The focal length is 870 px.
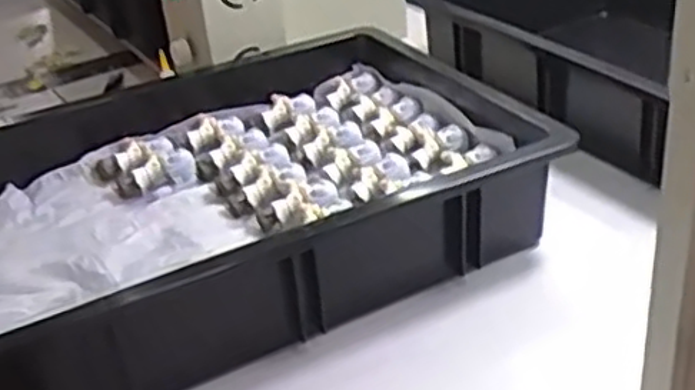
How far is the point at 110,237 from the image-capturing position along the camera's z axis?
2.181ft

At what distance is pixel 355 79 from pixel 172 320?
1.244 ft

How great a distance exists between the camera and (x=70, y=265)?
0.628m

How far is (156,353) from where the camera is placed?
1.689ft

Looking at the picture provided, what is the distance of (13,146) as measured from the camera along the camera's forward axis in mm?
725

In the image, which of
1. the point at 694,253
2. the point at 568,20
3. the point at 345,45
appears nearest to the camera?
the point at 694,253

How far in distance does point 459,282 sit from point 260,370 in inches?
6.25

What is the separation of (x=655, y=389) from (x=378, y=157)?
31.1cm

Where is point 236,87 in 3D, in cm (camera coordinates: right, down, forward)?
(-10.0, -9.7, 79.4)

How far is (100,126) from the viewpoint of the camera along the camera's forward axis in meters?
0.749

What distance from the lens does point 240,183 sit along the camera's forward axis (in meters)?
0.699

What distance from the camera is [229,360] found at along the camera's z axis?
0.562 metres

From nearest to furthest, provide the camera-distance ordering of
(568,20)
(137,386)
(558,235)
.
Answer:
(137,386), (558,235), (568,20)

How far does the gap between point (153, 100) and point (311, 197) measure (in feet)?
0.637

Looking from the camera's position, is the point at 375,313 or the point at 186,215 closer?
the point at 375,313

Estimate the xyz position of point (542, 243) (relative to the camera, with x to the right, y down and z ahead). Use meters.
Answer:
(0.151, 0.038, 0.660)

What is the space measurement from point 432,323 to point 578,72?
0.309m

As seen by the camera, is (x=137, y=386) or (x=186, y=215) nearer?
(x=137, y=386)

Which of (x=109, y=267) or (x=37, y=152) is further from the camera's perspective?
(x=37, y=152)

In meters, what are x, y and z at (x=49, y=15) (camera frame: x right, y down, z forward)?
(-0.422, -0.255, 1.261)

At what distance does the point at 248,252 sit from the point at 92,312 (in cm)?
9.3

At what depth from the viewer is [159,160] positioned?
72.9 centimetres

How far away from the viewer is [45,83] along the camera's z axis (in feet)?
3.496
